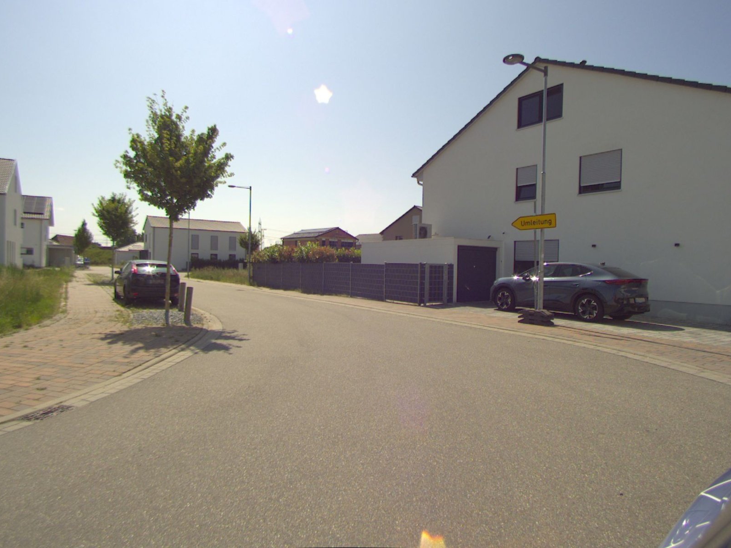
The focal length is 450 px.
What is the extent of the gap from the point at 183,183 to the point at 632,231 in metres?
13.9

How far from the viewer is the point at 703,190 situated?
13.5 metres

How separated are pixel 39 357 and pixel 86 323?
146 inches

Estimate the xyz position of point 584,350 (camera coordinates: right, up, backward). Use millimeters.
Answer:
(3861, -1308, -8157)

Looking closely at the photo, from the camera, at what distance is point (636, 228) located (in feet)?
48.9

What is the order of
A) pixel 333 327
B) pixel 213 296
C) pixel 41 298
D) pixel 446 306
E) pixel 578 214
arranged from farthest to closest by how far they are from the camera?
pixel 213 296 > pixel 578 214 > pixel 446 306 > pixel 41 298 > pixel 333 327

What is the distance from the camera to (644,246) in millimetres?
14716

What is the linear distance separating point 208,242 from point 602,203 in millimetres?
61226

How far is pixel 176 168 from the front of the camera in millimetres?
11525

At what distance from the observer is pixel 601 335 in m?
9.60

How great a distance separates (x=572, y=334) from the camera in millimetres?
9787

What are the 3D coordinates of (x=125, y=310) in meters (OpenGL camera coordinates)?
(-7.07, -1.04, -13.15)

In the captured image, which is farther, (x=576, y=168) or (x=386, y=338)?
(x=576, y=168)

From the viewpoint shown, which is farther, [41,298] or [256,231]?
[256,231]

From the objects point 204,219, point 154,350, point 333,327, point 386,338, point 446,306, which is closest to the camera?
point 154,350

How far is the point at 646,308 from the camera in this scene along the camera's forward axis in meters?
12.2

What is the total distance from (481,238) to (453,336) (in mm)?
9321

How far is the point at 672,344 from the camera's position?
28.4 feet

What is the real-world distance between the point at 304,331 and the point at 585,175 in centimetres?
1190

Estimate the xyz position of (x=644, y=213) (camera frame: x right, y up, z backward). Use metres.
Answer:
(8.88, 1.87, -14.74)

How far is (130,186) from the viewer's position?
1193 cm

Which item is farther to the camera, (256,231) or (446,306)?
(256,231)

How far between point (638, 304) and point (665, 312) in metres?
3.10
